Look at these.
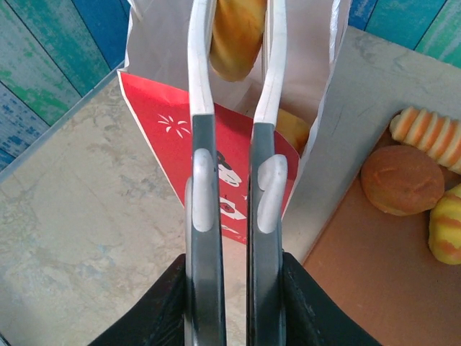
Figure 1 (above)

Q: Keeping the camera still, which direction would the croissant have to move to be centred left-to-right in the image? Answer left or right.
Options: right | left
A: left
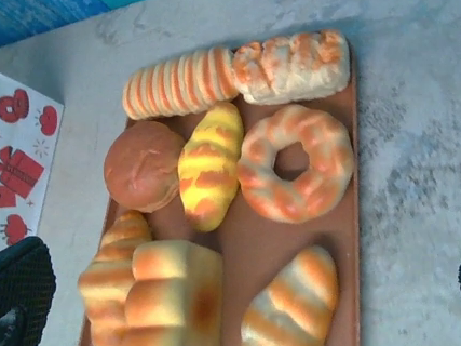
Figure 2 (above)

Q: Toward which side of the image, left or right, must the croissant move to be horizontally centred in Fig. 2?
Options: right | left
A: right
